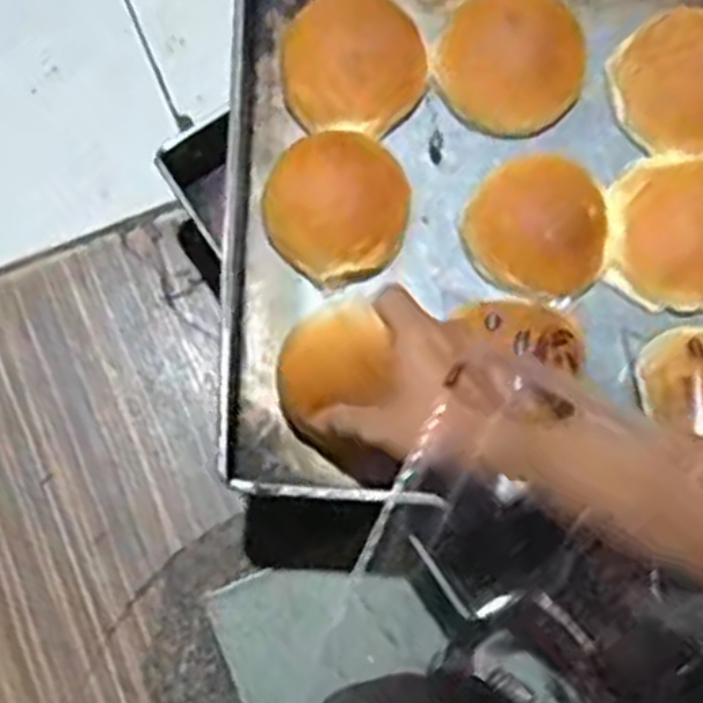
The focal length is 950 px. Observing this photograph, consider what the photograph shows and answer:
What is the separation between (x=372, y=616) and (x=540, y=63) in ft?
1.479

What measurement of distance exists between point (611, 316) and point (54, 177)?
1.612 ft

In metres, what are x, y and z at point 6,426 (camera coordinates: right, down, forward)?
(-0.294, 0.064, 0.791)

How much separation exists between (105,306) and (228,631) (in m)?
0.296

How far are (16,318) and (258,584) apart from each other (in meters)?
0.306

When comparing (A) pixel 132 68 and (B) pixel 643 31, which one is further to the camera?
(A) pixel 132 68

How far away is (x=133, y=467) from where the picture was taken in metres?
0.789

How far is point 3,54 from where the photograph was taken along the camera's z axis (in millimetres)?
866

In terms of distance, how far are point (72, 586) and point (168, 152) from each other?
35.9 cm

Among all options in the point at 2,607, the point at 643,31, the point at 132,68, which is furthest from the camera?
the point at 132,68

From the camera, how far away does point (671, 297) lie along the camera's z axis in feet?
2.298

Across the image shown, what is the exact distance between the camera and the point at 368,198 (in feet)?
2.238

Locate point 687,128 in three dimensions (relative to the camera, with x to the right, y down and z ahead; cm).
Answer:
(23.9, -15.9, 69.9)

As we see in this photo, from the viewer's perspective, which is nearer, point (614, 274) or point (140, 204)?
point (614, 274)

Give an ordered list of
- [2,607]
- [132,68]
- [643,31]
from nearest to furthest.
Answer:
[643,31] → [2,607] → [132,68]

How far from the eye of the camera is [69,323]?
810 millimetres

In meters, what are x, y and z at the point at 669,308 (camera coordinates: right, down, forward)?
(0.228, -0.030, 0.698)

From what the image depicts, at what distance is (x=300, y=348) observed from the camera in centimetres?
60.3

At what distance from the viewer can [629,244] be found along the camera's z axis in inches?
27.74

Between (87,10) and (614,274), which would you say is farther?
(87,10)

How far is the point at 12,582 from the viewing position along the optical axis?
2.517 feet

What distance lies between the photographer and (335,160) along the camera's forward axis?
26.08 inches

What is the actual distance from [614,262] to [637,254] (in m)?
0.017
